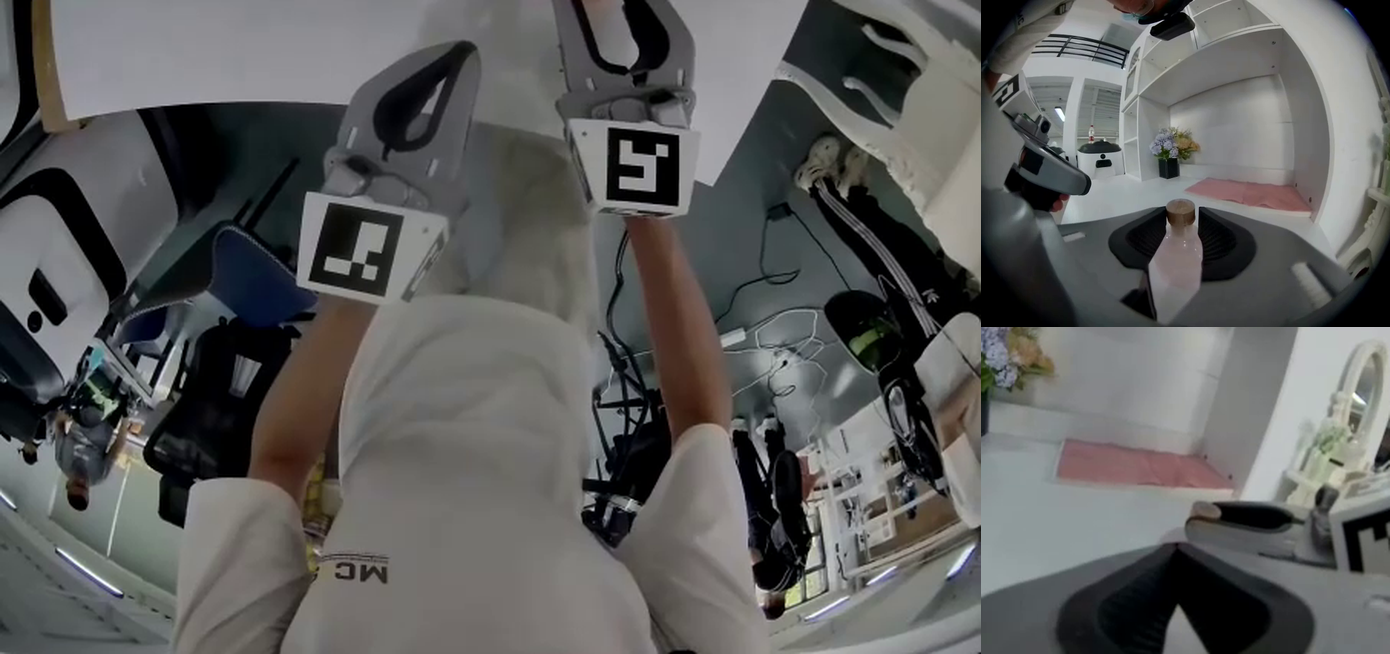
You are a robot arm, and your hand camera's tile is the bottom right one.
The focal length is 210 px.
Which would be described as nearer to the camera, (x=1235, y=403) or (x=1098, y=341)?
(x=1098, y=341)

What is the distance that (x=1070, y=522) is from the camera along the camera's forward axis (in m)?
0.317

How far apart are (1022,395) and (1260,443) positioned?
0.548m

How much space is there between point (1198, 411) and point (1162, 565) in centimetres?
54.7

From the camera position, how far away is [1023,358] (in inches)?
11.91

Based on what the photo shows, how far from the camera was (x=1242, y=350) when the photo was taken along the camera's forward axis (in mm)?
450

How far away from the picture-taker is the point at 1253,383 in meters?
0.430

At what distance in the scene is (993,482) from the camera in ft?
0.961

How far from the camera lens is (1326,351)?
2.203ft

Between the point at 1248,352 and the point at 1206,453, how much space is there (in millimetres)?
294

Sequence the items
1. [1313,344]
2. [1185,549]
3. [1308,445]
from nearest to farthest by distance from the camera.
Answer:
[1185,549]
[1313,344]
[1308,445]

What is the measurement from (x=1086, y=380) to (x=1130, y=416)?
0.475ft

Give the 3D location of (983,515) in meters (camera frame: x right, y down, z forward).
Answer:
(-0.304, 0.055, 0.245)

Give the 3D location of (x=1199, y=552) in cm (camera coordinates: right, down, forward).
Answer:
(0.7, 2.9, 10.1)

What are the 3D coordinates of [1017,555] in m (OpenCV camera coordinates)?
(-0.222, 0.100, 0.239)

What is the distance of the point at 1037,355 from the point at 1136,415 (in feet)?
0.914

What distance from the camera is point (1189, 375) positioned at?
50.8 cm

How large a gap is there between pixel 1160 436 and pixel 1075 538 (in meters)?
0.362

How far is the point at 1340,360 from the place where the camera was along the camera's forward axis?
73.4 cm

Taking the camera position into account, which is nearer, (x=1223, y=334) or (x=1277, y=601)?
(x=1277, y=601)

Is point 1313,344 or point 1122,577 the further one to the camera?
point 1313,344

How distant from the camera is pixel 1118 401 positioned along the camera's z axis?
1.531 feet

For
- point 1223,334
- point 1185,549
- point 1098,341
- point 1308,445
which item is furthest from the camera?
point 1308,445
